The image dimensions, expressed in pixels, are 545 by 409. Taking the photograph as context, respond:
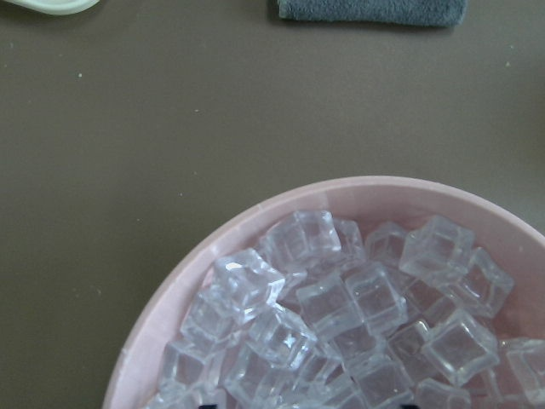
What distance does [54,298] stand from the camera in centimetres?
23.1

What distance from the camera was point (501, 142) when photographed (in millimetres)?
260

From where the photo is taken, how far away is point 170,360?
0.171m

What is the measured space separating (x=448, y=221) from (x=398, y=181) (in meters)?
0.039

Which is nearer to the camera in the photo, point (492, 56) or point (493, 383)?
point (493, 383)

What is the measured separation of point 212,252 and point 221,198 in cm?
9.5

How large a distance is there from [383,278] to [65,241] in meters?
0.183

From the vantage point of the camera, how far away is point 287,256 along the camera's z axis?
17.2 centimetres

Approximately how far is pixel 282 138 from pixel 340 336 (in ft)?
0.408

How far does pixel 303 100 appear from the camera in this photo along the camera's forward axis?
0.254 meters

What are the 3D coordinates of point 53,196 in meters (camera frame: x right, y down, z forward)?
(-0.133, -0.004, 0.237)

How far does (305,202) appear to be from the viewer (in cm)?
15.8

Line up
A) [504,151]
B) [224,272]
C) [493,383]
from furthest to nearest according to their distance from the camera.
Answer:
1. [504,151]
2. [493,383]
3. [224,272]

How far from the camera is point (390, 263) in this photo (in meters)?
0.187

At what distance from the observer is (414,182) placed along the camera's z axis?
0.489 feet

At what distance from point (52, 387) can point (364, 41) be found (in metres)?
0.286

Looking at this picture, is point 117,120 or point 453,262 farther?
point 117,120

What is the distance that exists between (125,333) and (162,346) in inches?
3.04

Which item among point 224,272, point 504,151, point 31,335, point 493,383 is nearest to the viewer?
point 224,272

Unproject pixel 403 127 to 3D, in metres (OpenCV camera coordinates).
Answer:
(0.084, -0.049, 0.257)

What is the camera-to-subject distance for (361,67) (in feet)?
0.850

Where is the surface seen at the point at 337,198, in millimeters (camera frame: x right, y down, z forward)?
(26, -2, 161)

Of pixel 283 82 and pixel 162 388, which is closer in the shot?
pixel 162 388
